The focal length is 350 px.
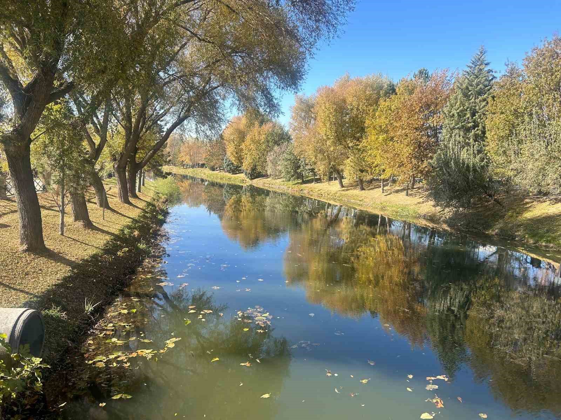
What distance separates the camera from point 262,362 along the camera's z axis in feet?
22.1

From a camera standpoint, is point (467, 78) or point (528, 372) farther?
point (467, 78)

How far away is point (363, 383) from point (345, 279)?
601cm

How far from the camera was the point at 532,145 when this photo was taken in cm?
1992

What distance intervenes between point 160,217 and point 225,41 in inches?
463

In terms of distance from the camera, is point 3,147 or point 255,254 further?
point 255,254

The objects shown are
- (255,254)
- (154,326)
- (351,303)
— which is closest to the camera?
(154,326)

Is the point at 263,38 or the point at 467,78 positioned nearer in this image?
the point at 263,38

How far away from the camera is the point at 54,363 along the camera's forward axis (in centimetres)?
584

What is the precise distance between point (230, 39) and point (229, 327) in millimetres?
11788

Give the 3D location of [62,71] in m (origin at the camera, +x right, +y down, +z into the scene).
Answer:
(-4.89, -3.12, 7.90)

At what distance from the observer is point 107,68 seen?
309 inches

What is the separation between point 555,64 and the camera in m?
20.8

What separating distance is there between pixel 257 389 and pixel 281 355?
1170 mm

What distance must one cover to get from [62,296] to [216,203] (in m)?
27.1

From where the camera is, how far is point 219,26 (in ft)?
46.8

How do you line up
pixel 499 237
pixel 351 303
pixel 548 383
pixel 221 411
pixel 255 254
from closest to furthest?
pixel 221 411 → pixel 548 383 → pixel 351 303 → pixel 255 254 → pixel 499 237

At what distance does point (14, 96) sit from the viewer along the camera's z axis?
8273 mm

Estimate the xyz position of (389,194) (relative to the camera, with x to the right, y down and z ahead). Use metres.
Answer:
(11.65, -1.67, 37.72)

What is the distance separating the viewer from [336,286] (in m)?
11.4

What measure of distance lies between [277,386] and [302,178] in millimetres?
52254

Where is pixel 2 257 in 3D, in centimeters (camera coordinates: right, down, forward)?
(-651, 110, 826)

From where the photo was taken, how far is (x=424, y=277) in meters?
13.0
